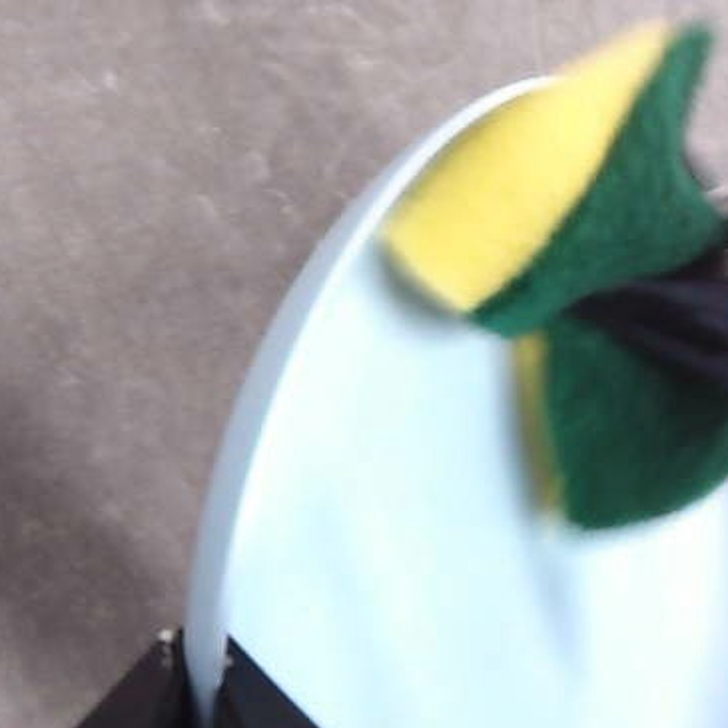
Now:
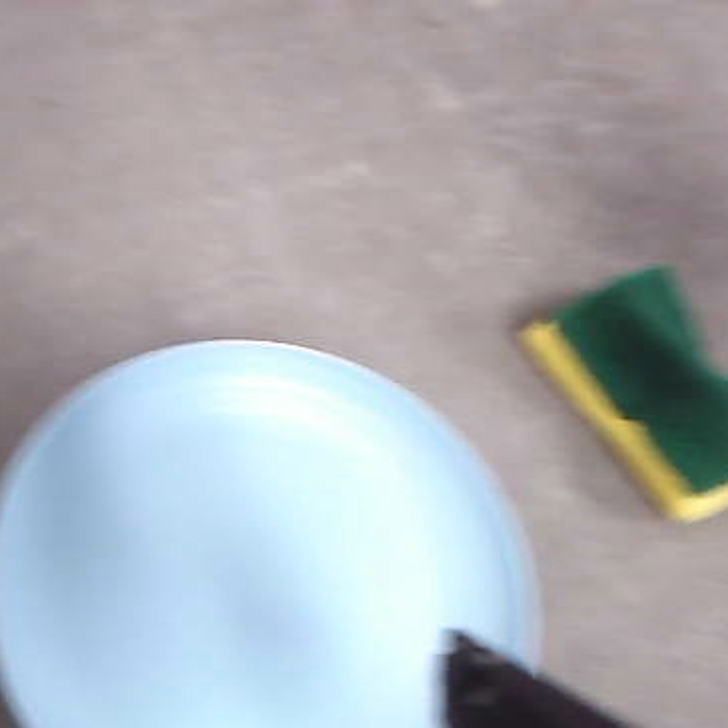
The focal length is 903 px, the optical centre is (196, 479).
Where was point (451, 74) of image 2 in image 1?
out of view
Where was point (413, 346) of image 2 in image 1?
[178, 308]
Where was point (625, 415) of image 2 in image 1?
hidden
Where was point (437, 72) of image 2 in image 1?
out of view
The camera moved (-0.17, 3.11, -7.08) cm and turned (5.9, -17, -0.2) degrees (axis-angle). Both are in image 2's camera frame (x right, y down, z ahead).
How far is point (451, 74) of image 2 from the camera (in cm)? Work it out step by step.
In image 1: out of view, so can't triangulate
Depth by eye: about 50.3 cm
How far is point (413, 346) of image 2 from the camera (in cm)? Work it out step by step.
In image 1: (178, 308)
Lens distortion: small
Without the rotation = (178, 308) rotated by (-5.9, 17, 0.2) degrees = (451, 399)
Shift in y = 399 - 346 = 53 px
Pixels from centre = 399 - 479 = -80 px
Depth = (focal length * move down - pixels from centre * move ahead) / shift = (903 * 3.11 - (-80) * (-7.08)) / 53 = (2808.33 - 566.4) / 53 = 2241.93 / 53 = 42.3 cm
